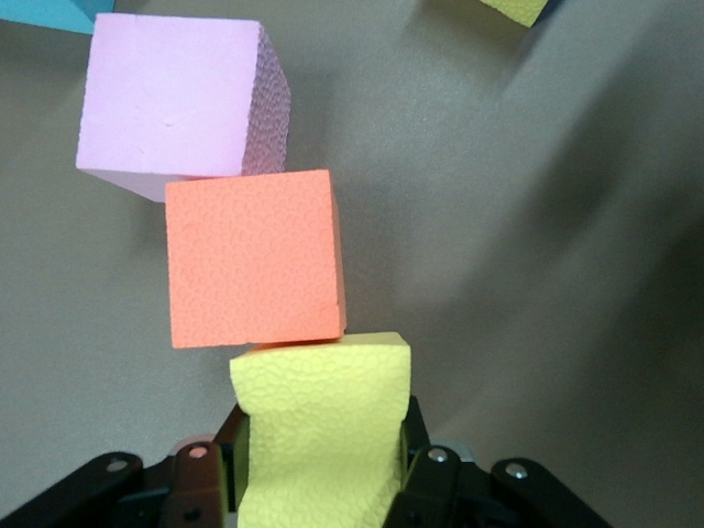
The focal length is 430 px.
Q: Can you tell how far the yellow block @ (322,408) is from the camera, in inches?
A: 5.4 in
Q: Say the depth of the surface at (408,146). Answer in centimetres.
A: 21.3 cm
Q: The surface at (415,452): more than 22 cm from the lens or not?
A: No
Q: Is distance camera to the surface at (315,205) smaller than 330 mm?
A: Yes
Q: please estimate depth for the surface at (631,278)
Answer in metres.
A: 0.205 m
